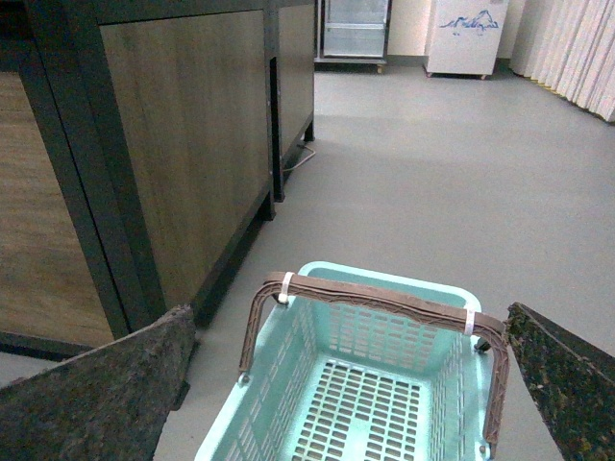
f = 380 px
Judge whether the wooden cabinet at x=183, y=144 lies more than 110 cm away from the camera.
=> Nope
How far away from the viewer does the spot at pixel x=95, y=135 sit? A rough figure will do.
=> 39 cm
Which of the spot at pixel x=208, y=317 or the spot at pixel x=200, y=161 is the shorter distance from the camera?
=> The spot at pixel x=200, y=161
